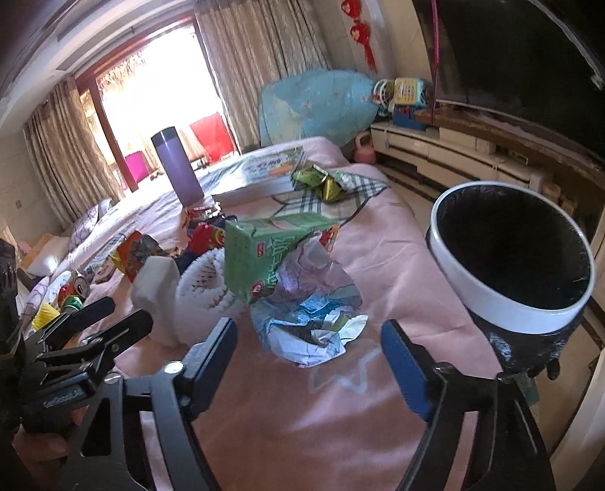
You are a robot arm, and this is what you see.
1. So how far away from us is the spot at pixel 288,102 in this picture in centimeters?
140.3
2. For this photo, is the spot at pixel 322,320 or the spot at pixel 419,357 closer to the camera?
spot at pixel 419,357
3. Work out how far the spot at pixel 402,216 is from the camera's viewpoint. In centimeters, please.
22.0
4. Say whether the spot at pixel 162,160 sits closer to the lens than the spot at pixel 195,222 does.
No
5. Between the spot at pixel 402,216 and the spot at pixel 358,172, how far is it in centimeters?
14.6
